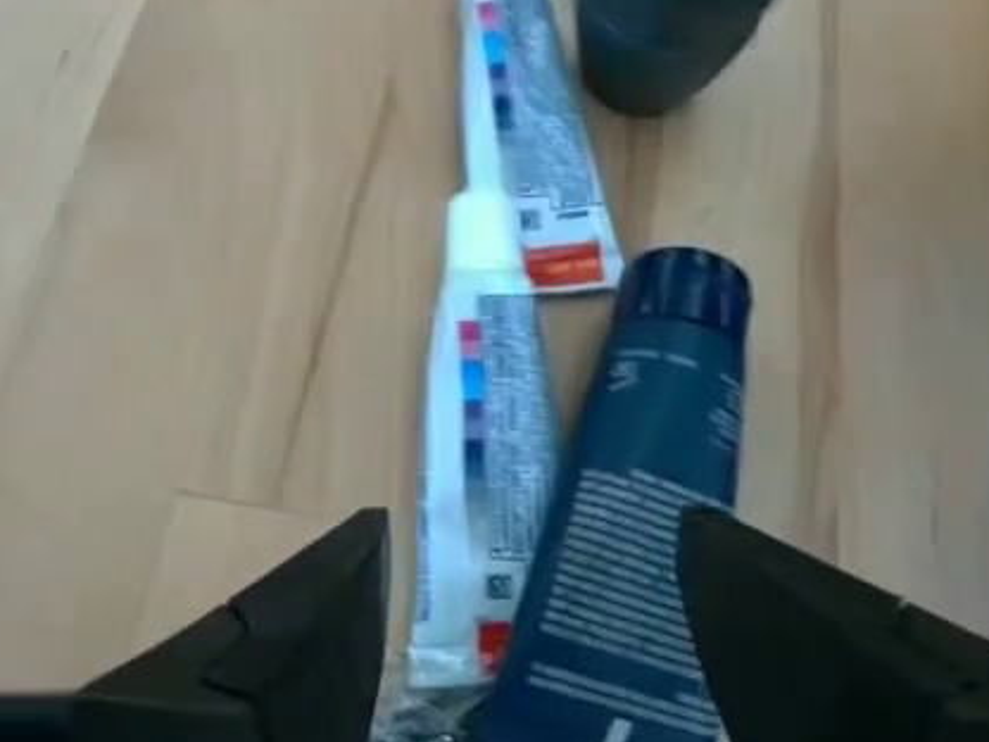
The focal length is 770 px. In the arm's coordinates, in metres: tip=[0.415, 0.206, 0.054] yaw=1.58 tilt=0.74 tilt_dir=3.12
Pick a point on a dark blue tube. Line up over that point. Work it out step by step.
Dark blue tube: at (633, 545)
Where the gripper would land: (510, 580)
Offset right in the image ≈ 0.022 m
Offset up in the image ≈ 0.006 m
Image right, in the arm's axes = (cos(yaw), sin(yaw)) = (cos(1.58), sin(1.58)) = (-0.009, 1.000)
Image up, in the arm's axes = (-sin(yaw), cos(yaw)) = (-1.000, -0.009)
Move = offset right * image right + offset up * image up = 0.022 * (-0.009, 1.000) + 0.006 * (-1.000, -0.009) = (-0.006, 0.022) m
New position = tip + move = (0.415, 0.206) + (-0.006, 0.022) = (0.409, 0.228) m
Distance to move = sqrt((-0.006)^2 + 0.022^2) = 0.023 m
Lined up to begin with (within 0.02 m)? 0.023 >= 0.02, so no
